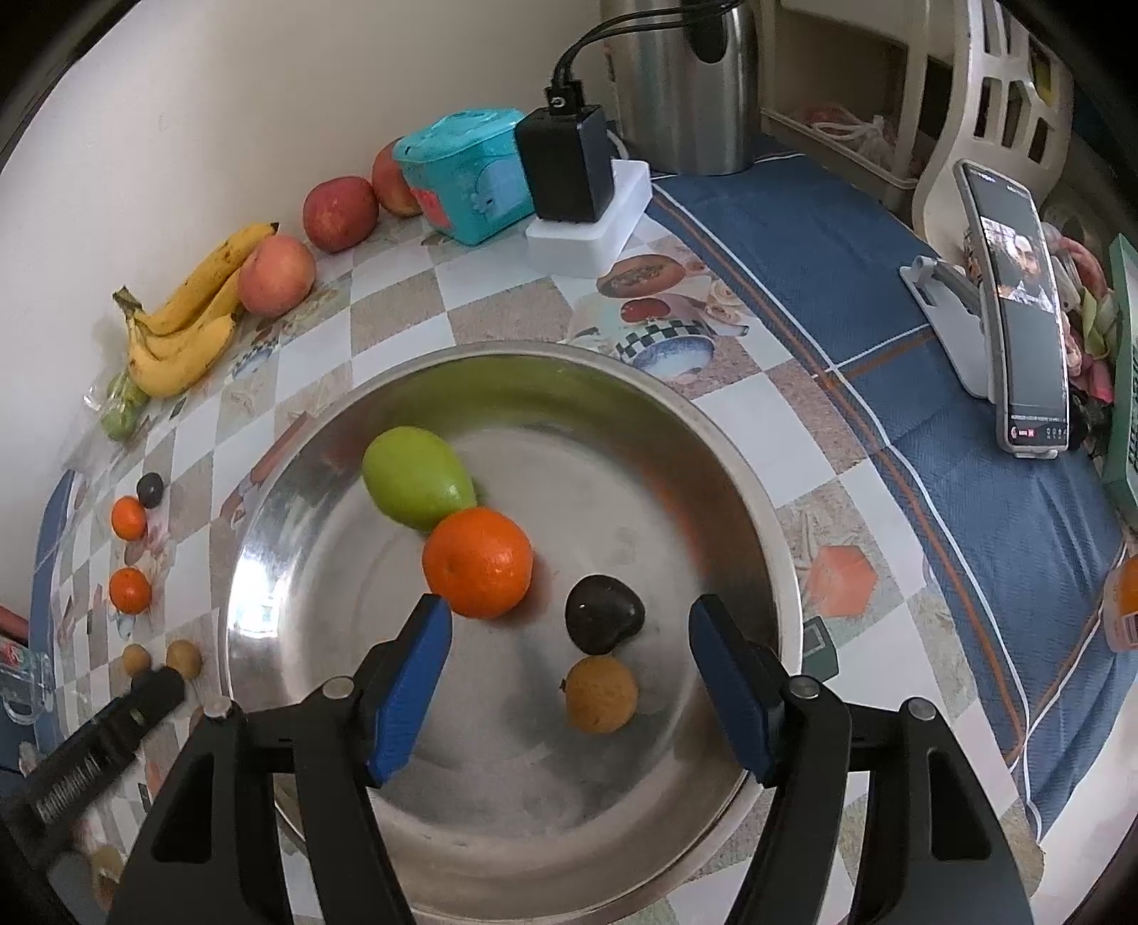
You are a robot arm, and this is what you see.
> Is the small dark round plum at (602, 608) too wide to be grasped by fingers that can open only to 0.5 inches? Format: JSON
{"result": true}
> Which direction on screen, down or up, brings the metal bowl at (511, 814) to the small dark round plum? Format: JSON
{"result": "up"}
